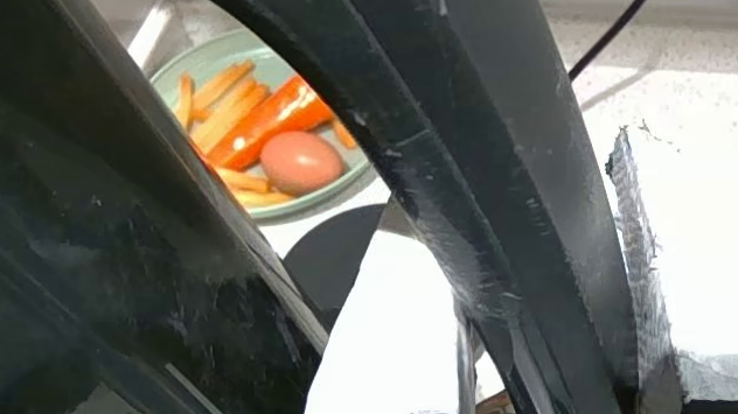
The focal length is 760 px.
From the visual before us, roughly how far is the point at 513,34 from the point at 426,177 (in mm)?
16

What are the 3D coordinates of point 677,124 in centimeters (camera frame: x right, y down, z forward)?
(23.7, -6.4, 55.4)

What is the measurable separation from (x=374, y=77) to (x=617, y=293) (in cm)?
4.3

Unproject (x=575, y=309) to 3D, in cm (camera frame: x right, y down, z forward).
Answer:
(2.3, 1.1, 8.2)

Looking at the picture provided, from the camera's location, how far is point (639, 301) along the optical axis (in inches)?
3.65

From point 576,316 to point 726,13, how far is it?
56.0 cm

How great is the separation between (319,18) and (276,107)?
51.4 centimetres

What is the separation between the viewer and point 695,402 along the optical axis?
0.235 feet

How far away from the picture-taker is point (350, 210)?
1.719 feet

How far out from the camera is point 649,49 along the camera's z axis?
59.0cm

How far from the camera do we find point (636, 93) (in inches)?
22.90

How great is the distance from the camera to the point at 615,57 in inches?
23.62

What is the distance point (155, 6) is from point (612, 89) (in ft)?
1.324

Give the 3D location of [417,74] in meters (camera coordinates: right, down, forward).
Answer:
(0.004, -0.012, 0.066)

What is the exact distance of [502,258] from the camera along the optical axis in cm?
7.7

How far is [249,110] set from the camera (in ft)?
1.908

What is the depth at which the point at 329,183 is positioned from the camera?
1.740 ft
